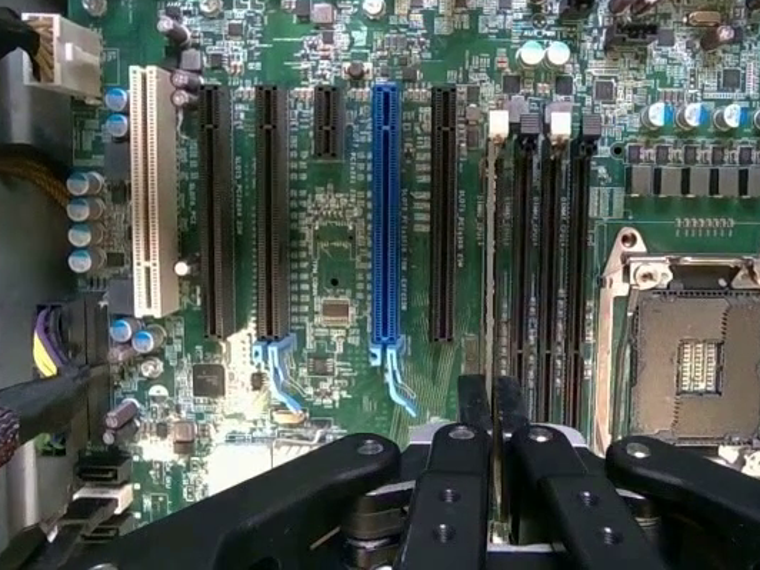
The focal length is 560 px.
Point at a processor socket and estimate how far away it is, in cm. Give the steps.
Location: (699, 363)
Edges: (696, 445), (700, 255)
Size in the image = sqrt((700 - 696)^2 + (445 - 255)^2) = 190 px
Physical size: about 7.1 cm
Depth = focal length * physical size / size in the image = 560 * 7.1 / 190 = 20.9 cm
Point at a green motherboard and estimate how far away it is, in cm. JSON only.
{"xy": [330, 269], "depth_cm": 20.5}
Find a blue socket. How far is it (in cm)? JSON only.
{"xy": [385, 220], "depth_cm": 19.7}
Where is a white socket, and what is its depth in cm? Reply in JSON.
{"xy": [153, 190], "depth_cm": 18.7}
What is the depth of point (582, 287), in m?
0.203
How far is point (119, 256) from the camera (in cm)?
20.2
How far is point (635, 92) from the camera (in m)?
0.200
